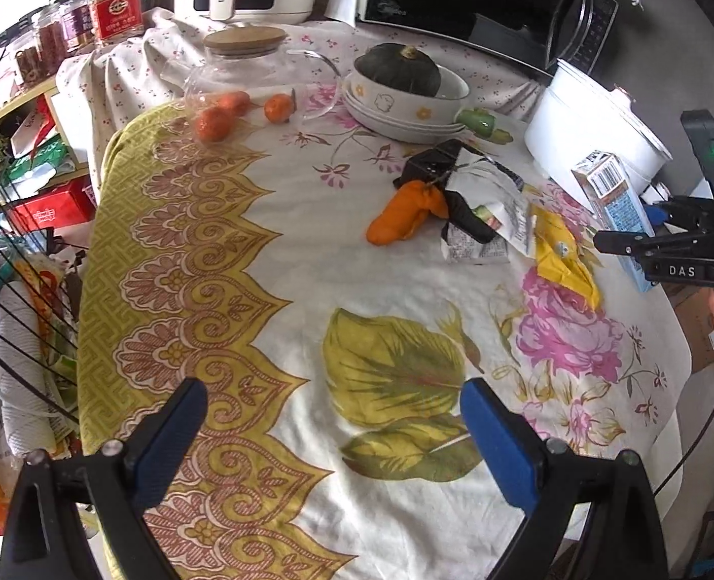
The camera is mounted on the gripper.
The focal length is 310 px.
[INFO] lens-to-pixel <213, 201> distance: 25.0 centimeters.
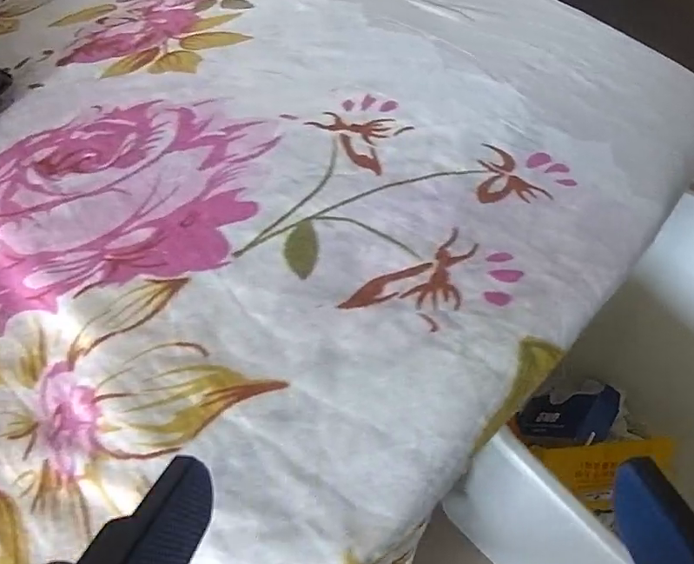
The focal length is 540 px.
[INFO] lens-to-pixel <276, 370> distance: 16.7 centimeters.
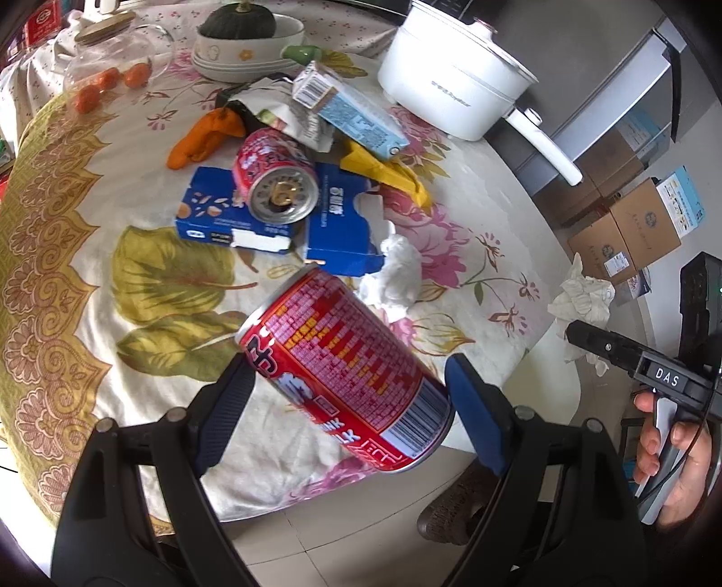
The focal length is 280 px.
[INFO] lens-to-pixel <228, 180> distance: 19.2 centimeters.
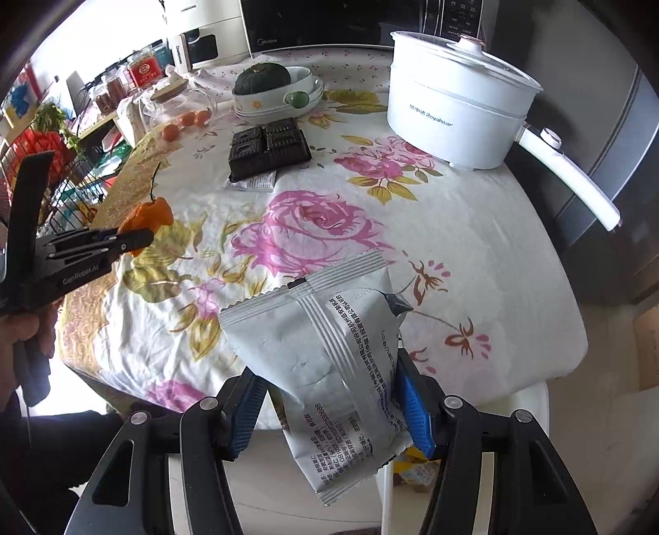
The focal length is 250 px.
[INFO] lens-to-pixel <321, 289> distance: 10.3 centimeters.
